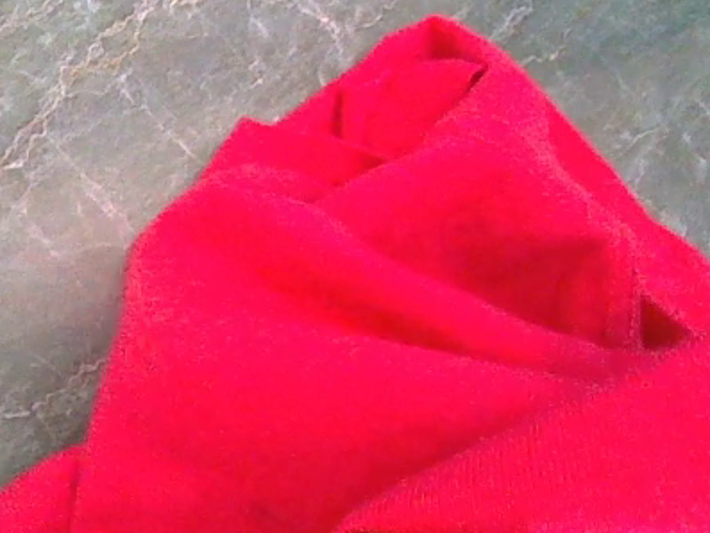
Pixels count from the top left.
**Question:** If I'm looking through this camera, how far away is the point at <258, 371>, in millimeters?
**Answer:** approximately 119mm

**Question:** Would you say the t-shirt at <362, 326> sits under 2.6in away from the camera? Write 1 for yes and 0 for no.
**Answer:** 0

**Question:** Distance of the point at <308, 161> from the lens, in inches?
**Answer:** approximately 6.6in

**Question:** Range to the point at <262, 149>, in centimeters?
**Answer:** approximately 16.9cm

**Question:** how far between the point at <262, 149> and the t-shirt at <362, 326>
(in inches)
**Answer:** approximately 2.3in

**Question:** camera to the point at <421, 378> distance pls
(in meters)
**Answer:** approximately 0.117m

